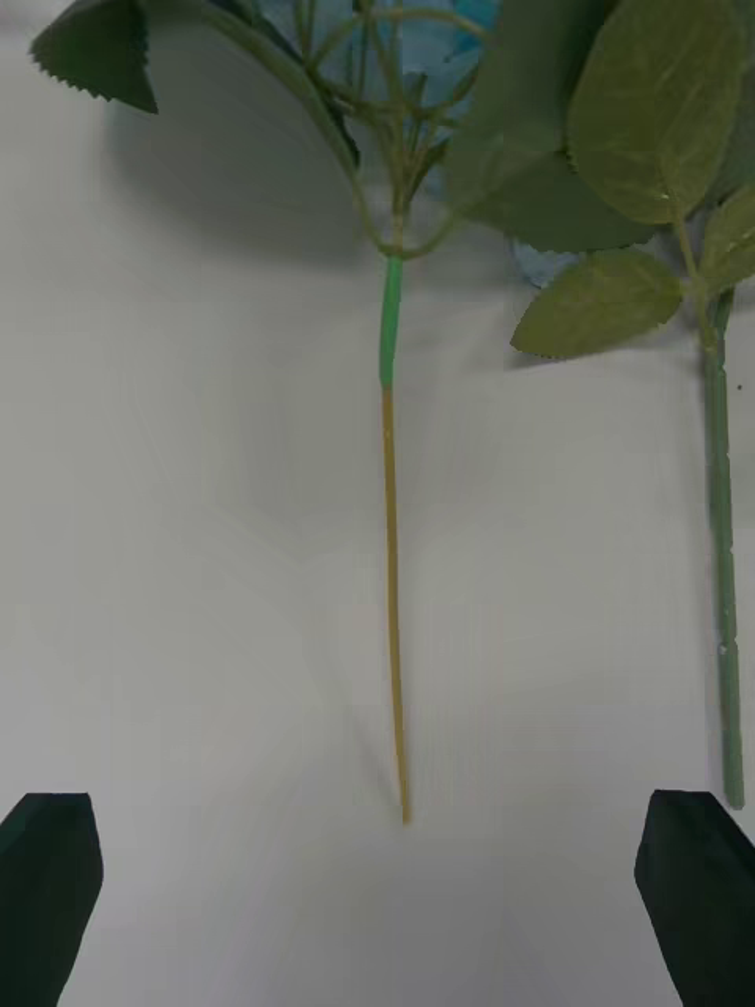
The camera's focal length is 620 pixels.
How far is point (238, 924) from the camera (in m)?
0.196
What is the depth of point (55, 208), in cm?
17.9
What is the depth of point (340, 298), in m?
0.196
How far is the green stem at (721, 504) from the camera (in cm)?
22.8
